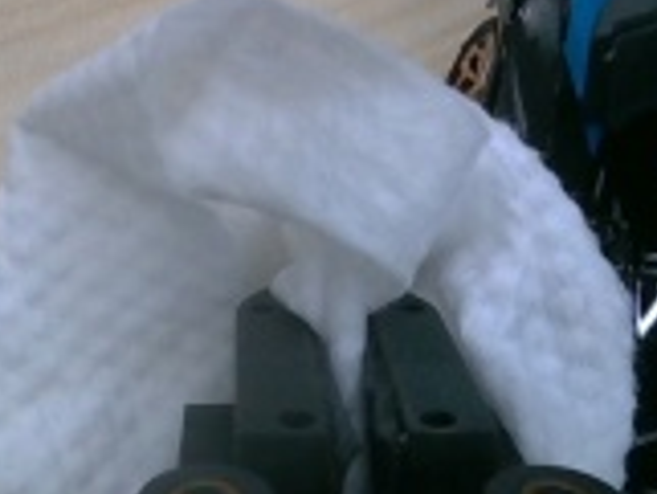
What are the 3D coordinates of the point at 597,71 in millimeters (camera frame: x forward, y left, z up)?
(110, -32, 21)

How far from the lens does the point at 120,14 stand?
0.132m

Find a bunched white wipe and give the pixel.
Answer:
(279,181)

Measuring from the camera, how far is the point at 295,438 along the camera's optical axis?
0.225 ft

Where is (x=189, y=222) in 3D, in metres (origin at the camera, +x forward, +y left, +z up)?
(0.092, 0.015, 0.003)

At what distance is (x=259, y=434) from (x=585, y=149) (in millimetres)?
65

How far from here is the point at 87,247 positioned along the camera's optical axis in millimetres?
92

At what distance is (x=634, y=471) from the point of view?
0.088m

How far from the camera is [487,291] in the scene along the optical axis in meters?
0.091

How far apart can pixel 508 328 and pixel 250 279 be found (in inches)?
1.05

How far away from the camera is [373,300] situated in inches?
3.50

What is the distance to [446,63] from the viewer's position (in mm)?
149

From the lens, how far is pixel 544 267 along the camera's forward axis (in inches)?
3.62
